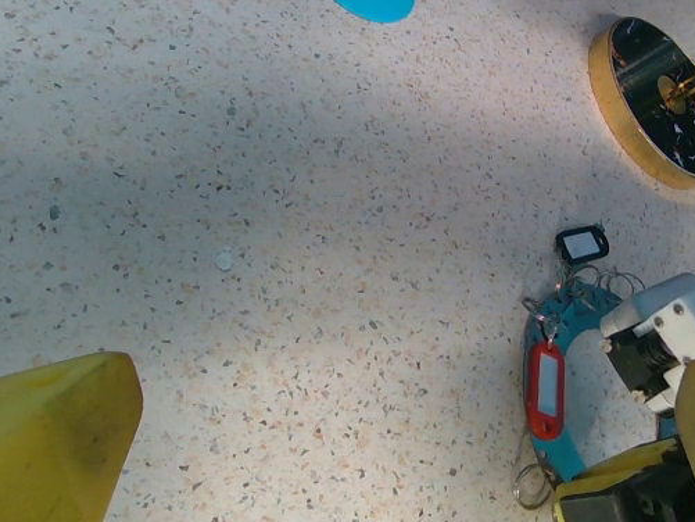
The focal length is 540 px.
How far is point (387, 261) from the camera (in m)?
0.264
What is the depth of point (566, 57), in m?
0.422
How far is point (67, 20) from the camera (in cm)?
22.5
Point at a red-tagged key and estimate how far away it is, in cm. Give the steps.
Location: (545, 365)
Edges: (545, 342), (545, 439)
Span in the image = 439 - 342 = 97 px
True span ~ 4.9 cm
Distance from the camera = focal length * true span / span in the image = 540 * 4.9 / 97 = 27.3 cm
